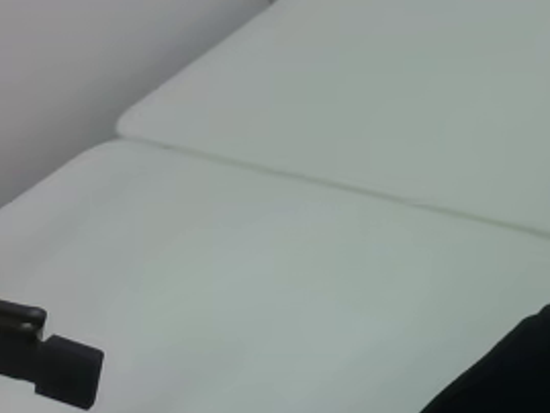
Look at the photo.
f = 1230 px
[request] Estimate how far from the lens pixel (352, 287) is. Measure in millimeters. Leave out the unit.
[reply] 588
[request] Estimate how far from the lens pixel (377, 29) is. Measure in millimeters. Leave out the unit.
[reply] 836
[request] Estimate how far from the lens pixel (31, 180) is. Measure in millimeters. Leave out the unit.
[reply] 904
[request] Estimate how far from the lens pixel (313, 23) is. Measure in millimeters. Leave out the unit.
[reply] 892
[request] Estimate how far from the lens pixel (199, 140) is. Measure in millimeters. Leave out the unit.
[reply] 803
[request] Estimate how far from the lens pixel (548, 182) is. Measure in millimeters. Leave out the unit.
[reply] 593
